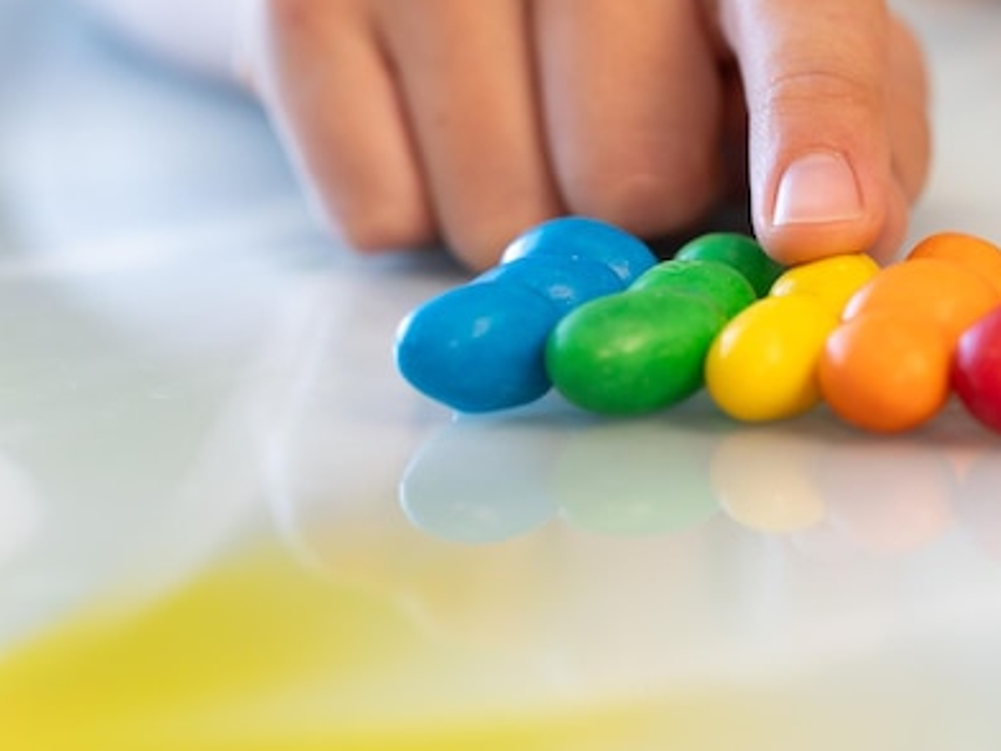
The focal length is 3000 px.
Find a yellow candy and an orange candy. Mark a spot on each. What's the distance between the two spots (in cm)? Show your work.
Yellow candy: pixel (769, 358), depth ≈ 31.3 cm
Orange candy: pixel (928, 295), depth ≈ 31.6 cm
Gap in the image plane ≈ 1.8 cm
Depth gap = 31.6 − 31.3 = 0.3 cm
Distance = √(gap in the image plane² + depth gap²) = √(1.8² + 0.3²) = 1.8 cm
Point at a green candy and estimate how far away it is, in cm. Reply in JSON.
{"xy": [634, 351], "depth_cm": 31.4}
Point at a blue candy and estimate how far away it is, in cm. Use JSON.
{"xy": [478, 346], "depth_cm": 31.8}
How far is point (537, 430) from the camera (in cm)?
32.4
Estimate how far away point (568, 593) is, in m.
0.284
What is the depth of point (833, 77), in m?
0.343
